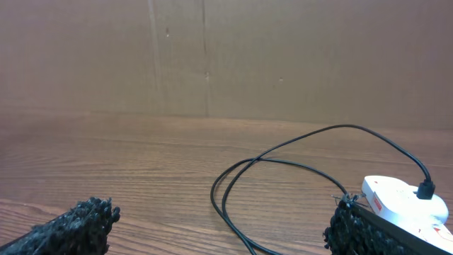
L/R of the white adapter w.r.t. gripper: Right.
fingertip plane to the white adapter: 12 cm.
